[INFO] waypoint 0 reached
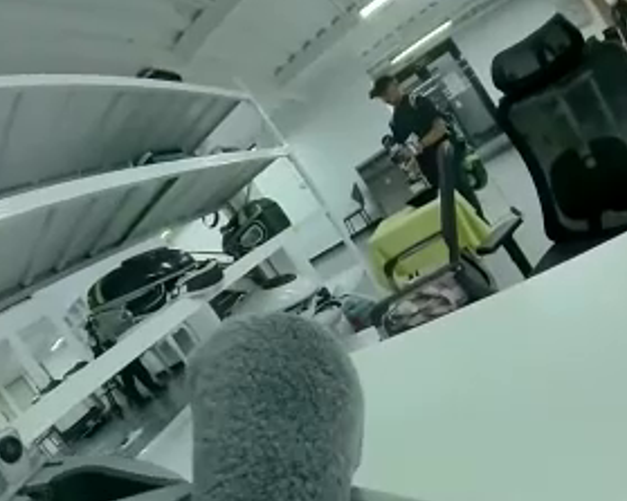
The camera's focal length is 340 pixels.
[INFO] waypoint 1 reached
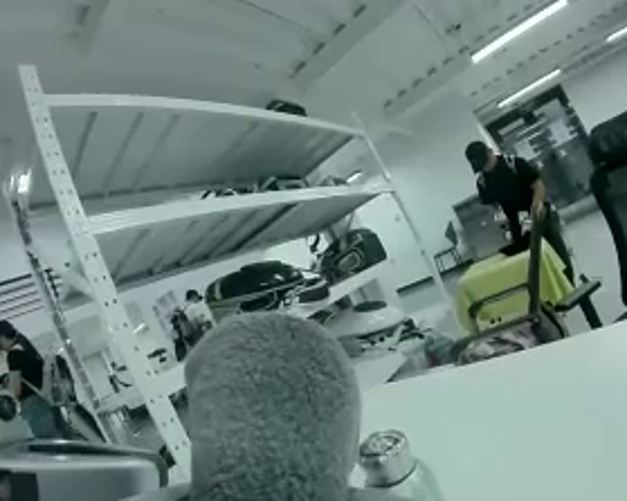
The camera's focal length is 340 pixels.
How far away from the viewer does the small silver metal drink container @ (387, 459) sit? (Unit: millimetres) 267 millimeters.
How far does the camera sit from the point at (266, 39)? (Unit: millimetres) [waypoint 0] 3608 millimeters.
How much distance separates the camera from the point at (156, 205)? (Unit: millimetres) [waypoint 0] 1332 millimeters.
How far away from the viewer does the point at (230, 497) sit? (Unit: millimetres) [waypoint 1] 56 millimeters.
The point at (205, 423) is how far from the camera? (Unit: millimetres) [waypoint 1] 69 millimeters.
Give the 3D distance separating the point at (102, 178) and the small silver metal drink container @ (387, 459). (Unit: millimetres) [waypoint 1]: 1471 millimeters.
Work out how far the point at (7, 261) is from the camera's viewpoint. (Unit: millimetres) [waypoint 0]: 784 millimeters.
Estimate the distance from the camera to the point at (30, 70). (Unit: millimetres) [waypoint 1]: 759 millimeters.
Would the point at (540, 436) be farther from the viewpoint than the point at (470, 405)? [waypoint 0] No.
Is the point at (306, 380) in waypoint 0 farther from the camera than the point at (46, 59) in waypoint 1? No.
